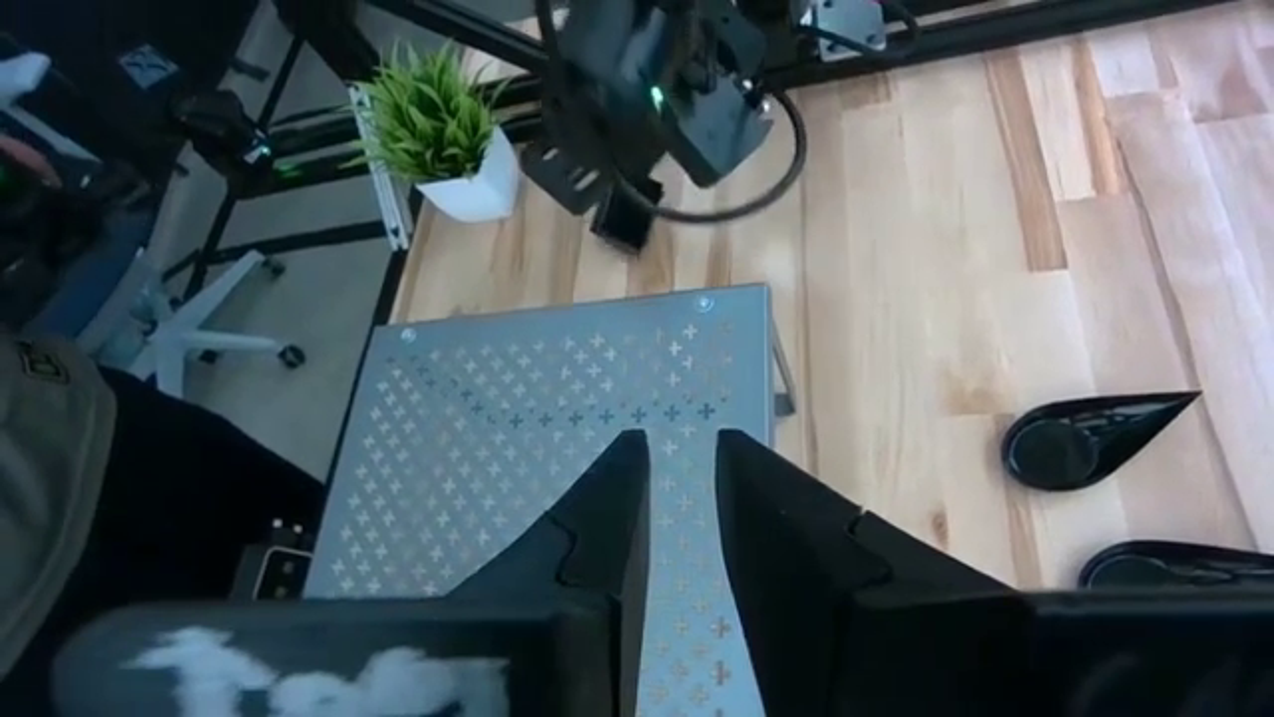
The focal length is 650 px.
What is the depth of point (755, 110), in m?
0.411
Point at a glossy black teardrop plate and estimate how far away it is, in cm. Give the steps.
Pixel: (1077, 437)
Edges: (1096, 396), (1107, 475)
Size in the image = √((1107 - 1096)² + (475 - 396)²) = 80 px
Actual size ≈ 4.3 cm
Distance = focal length · actual size / size in the image = 650 · 4.3 / 80 = 34.9 cm
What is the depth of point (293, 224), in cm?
214.8
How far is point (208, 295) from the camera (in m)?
1.963
